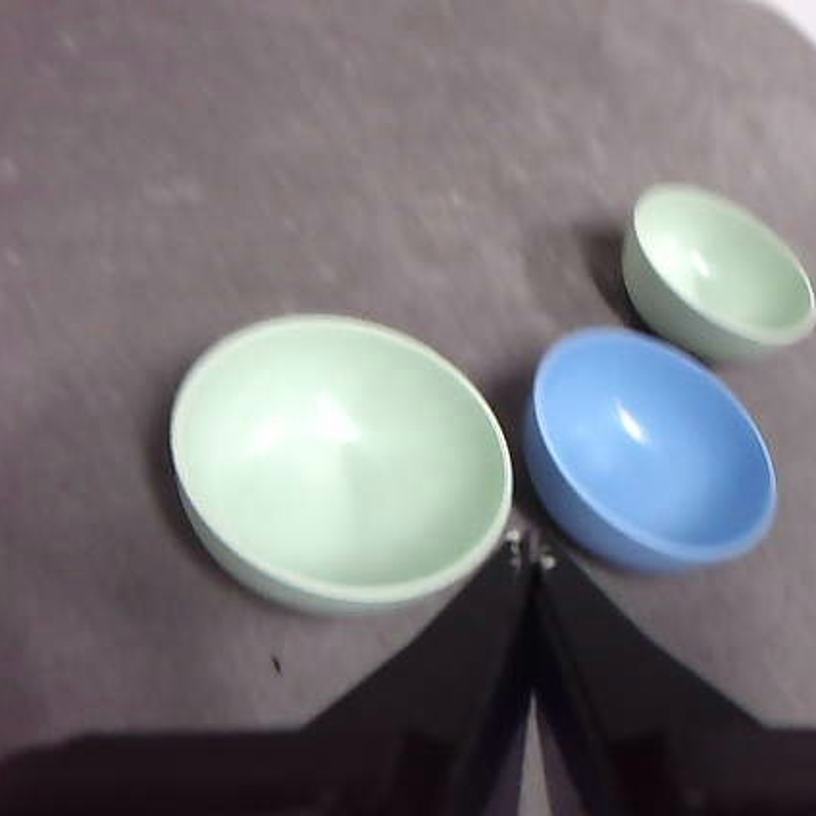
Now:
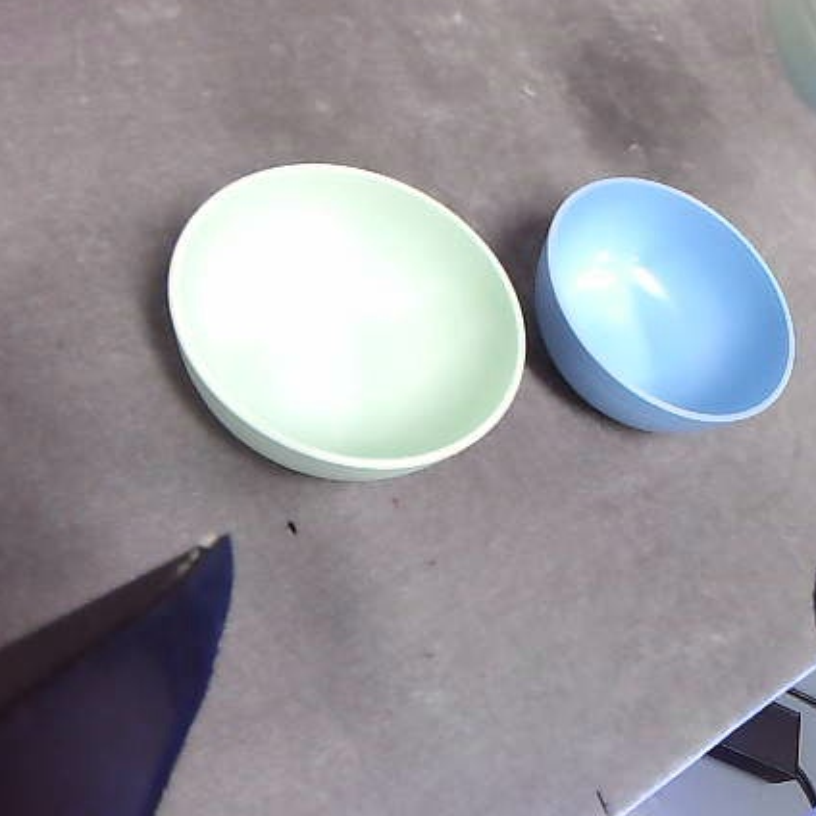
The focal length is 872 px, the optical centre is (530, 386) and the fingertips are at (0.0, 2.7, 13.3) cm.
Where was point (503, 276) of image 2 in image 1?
[490, 416]
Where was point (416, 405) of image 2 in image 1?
[406, 537]
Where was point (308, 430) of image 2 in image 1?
[299, 562]
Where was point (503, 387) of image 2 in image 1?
[490, 520]
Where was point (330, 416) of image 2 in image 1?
[320, 548]
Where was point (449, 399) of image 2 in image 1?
[438, 531]
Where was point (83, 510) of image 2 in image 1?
[71, 646]
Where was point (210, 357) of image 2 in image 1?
[208, 494]
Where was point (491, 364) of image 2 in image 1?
[479, 499]
